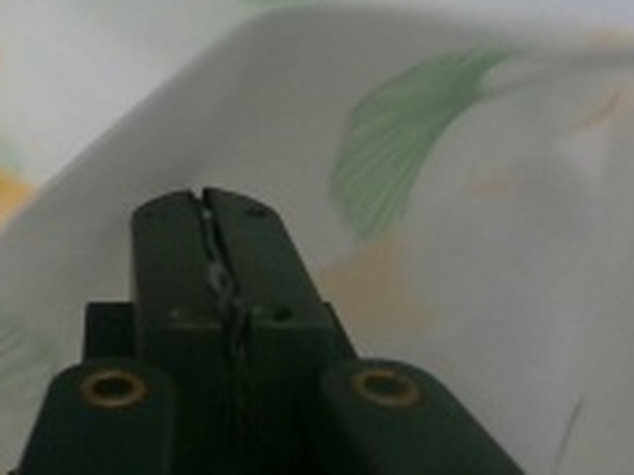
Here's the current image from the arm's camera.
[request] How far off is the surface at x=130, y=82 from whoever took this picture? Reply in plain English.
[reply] The camera depth at the surface at x=130, y=82 is 191 mm.
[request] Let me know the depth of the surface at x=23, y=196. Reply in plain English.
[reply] Measured from the camera, the surface at x=23, y=196 is 171 mm away.
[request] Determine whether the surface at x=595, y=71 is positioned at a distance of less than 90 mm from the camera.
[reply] no
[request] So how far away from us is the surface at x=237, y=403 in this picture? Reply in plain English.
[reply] The surface at x=237, y=403 is at a depth of 81 mm.
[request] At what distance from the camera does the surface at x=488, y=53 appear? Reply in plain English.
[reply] The depth of the surface at x=488, y=53 is 223 mm.
